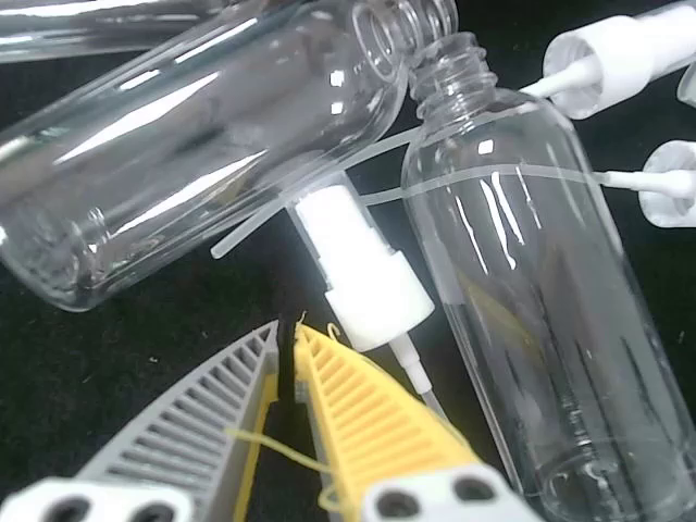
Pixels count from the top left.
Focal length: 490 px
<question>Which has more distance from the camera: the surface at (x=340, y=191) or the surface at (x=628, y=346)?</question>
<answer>The surface at (x=340, y=191)</answer>
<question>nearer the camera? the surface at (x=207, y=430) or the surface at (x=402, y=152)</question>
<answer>The surface at (x=207, y=430)</answer>
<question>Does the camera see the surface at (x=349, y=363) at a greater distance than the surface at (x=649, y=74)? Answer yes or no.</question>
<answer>No</answer>
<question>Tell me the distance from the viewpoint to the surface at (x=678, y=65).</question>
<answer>Approx. 13.7 centimeters</answer>
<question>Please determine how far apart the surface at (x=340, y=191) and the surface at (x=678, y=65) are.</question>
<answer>Approx. 10.2 centimeters</answer>
